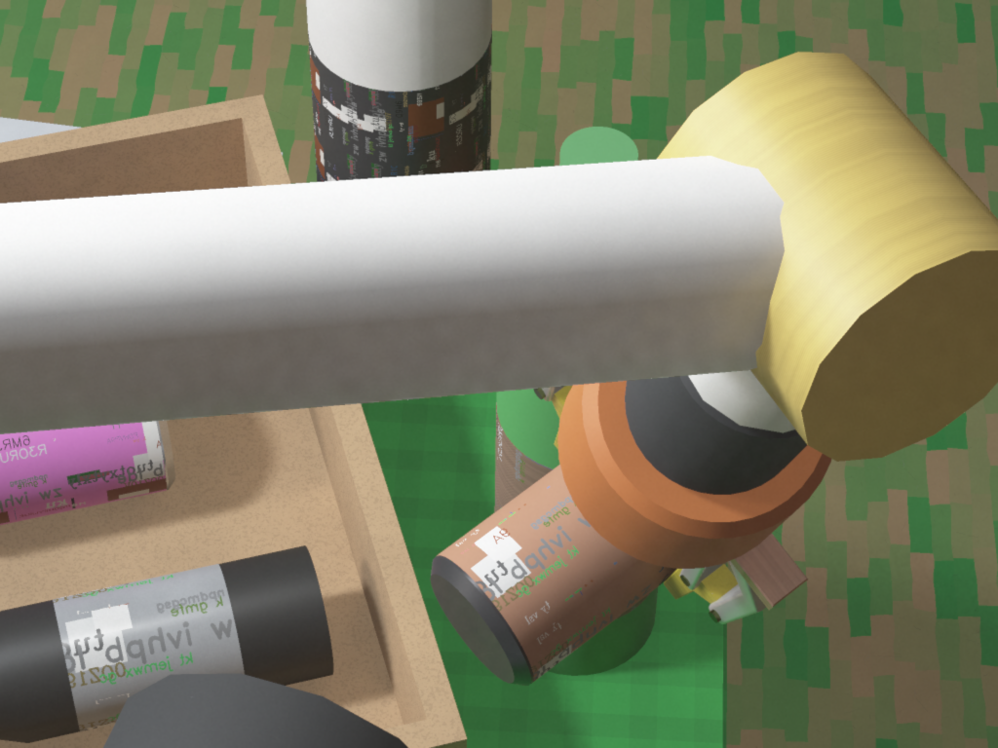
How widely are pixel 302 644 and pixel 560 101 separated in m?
1.41

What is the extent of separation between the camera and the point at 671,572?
2.985 ft

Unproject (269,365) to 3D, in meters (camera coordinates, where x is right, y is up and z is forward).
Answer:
(-0.051, 0.002, 0.602)

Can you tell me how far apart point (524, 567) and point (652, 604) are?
0.36 meters

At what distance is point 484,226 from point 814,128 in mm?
84

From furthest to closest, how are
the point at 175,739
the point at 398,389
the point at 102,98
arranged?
the point at 102,98, the point at 398,389, the point at 175,739

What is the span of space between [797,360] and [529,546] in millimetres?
280

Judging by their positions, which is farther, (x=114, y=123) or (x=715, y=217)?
(x=114, y=123)

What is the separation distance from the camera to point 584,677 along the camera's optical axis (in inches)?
48.79

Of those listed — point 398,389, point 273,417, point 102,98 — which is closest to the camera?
point 398,389

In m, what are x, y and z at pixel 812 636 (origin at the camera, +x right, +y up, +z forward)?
(0.250, -0.209, 2.151)

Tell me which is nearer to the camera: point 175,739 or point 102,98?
point 175,739

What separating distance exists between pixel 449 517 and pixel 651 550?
496mm

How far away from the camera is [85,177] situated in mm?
1367

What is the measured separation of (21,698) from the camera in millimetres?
1169

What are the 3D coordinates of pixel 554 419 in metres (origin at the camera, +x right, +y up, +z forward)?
(0.022, -0.019, 1.102)

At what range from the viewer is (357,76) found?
126.3 centimetres

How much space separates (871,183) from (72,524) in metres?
0.74

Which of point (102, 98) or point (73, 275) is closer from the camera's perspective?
point (73, 275)

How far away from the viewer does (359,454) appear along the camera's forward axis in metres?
1.23

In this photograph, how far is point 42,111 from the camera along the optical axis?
8.289 feet

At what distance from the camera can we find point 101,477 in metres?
1.25

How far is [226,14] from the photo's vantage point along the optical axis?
8.581 feet
